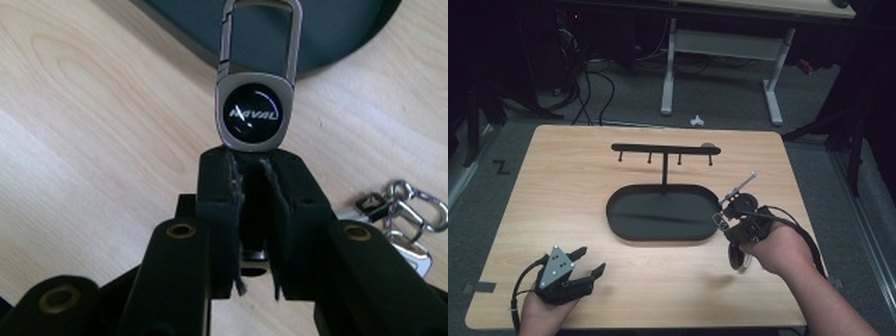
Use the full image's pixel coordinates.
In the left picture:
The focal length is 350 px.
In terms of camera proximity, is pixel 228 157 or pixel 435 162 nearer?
pixel 228 157

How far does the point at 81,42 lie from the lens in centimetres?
21.6

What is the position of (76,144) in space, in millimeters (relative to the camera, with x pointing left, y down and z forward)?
(93, -15, 219)

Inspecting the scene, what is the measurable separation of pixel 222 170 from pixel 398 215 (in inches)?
7.08

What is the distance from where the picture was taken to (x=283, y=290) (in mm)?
84

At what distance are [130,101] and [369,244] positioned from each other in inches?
7.18

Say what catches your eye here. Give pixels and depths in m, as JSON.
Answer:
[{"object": "keychain", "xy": [257, 93], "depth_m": 0.099}]

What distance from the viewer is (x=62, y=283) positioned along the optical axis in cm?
6.2

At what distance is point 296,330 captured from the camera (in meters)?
0.231

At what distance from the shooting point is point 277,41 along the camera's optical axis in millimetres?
220

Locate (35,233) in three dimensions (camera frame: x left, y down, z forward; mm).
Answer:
(119, 41, 218)

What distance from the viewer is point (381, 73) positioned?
0.229m

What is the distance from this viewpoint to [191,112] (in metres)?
0.222

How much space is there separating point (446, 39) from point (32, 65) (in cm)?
26.7

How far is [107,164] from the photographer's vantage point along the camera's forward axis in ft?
0.722

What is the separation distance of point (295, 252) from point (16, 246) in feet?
0.664

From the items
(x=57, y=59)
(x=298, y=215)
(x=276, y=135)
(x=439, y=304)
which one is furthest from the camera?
(x=57, y=59)

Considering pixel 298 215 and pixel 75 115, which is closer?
pixel 298 215
